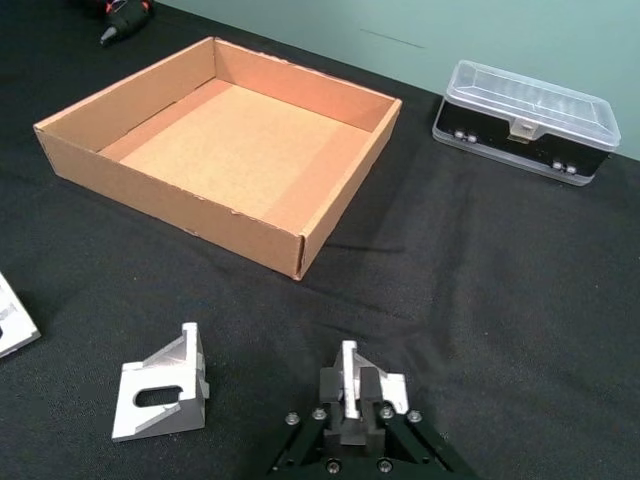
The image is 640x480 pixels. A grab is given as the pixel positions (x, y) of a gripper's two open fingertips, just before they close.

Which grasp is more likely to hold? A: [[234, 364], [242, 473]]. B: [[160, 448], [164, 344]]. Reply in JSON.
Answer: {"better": "B", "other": "slips"}

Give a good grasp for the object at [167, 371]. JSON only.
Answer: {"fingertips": [[176, 330], [179, 461]]}

